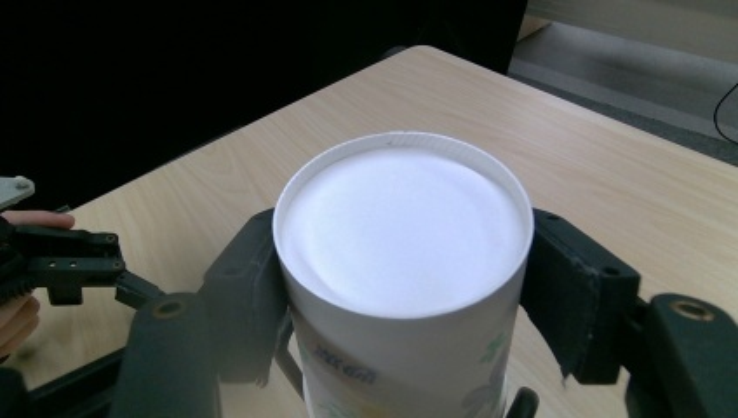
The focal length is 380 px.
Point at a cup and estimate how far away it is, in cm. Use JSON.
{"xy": [402, 222], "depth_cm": 8.1}
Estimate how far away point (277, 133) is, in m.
0.452
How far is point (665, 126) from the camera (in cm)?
141.3
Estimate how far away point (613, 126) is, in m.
0.394
